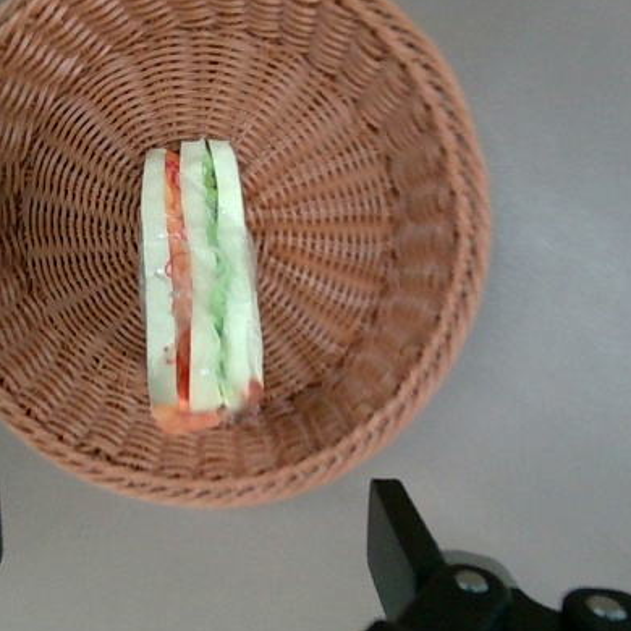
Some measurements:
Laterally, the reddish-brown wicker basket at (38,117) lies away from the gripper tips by 9.9 centimetres to the left.
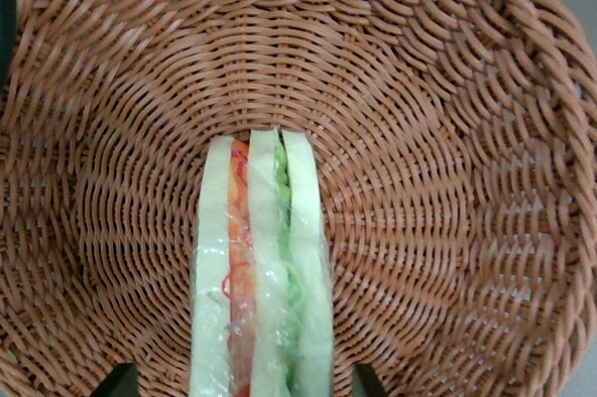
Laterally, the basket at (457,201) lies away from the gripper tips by 10.3 centimetres to the right.
